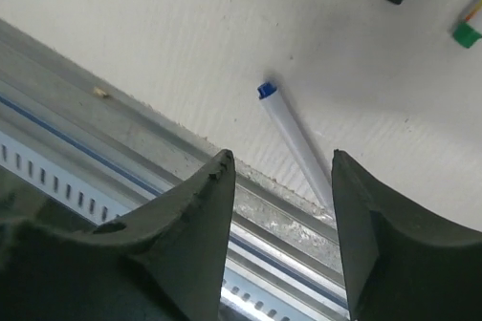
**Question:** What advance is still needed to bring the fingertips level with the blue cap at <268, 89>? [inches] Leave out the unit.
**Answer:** 1.7

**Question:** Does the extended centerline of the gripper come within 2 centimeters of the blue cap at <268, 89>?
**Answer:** Yes

